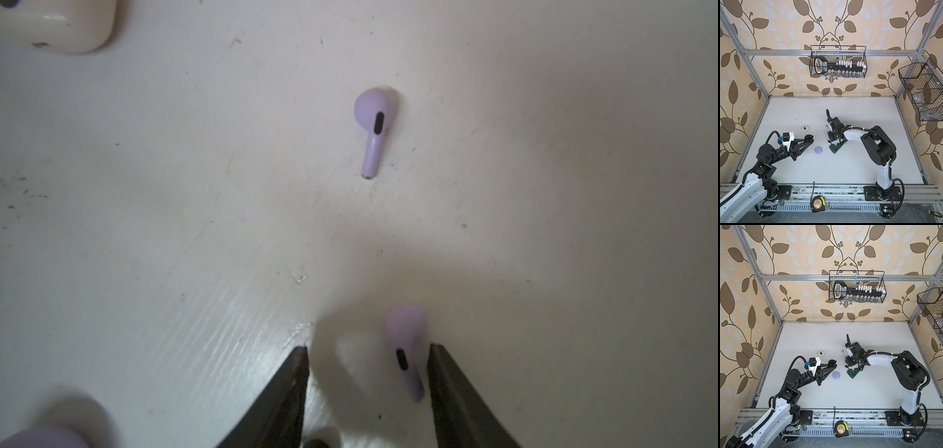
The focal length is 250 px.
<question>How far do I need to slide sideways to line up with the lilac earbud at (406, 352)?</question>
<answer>right: 1.6 cm</answer>
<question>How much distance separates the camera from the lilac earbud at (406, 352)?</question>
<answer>9.9 cm</answer>
